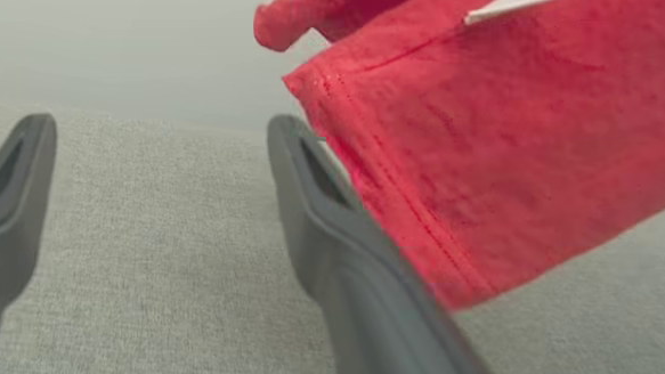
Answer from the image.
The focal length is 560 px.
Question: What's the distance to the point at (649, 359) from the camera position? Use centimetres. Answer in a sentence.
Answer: The distance between the lens and the point at (649, 359) is 33.4 centimetres.

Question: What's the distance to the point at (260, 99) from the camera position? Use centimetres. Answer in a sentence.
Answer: The distance between the lens and the point at (260, 99) is 73.3 centimetres.

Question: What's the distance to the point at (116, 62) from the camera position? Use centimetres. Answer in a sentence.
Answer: The distance between the lens and the point at (116, 62) is 66.0 centimetres.

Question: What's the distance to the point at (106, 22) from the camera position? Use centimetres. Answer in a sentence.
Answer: The distance between the lens and the point at (106, 22) is 62.8 centimetres.

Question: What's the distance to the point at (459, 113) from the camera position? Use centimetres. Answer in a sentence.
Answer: The distance between the lens and the point at (459, 113) is 19.0 centimetres.

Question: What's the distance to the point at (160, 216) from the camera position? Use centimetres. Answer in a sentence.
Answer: The distance between the lens and the point at (160, 216) is 30.6 centimetres.

